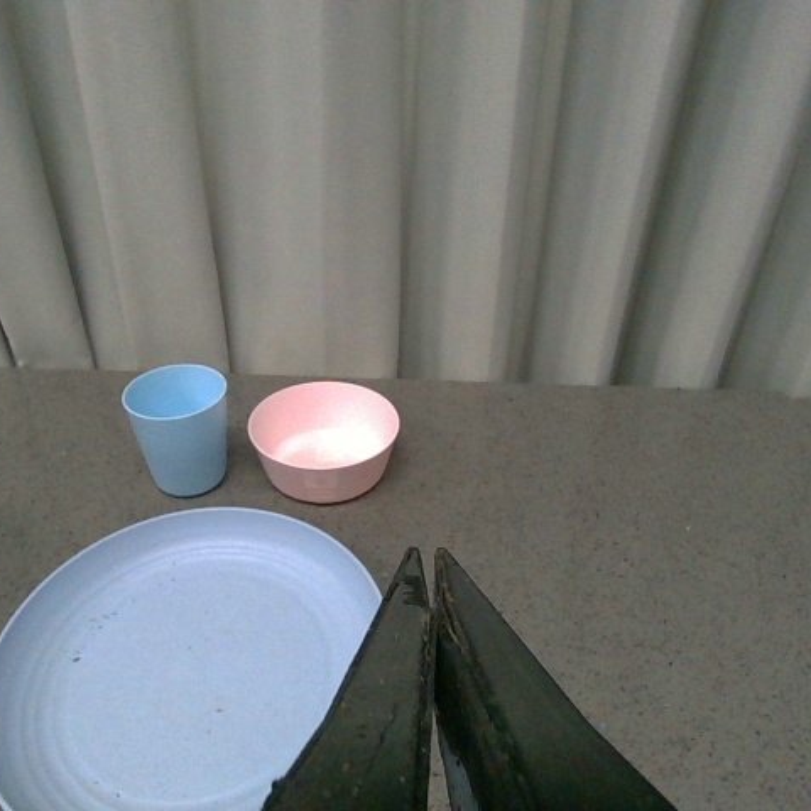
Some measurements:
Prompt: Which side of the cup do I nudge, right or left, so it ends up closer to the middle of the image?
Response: left

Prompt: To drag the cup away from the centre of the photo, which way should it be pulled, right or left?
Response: left

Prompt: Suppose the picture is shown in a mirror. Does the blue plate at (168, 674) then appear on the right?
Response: yes

